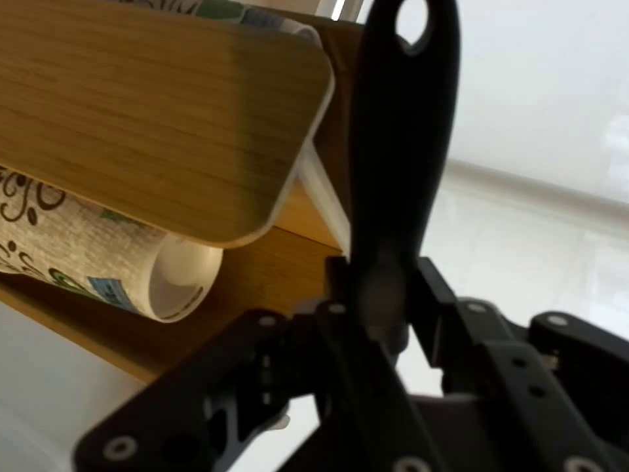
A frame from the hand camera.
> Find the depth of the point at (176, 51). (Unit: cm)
20.5 cm
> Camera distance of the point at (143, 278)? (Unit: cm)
21.1 cm
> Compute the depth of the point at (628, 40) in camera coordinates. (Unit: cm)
66.4 cm
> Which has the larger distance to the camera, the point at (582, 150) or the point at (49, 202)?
the point at (582, 150)
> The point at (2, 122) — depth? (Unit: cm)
21.6 cm
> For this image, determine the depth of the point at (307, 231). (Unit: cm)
26.4 cm
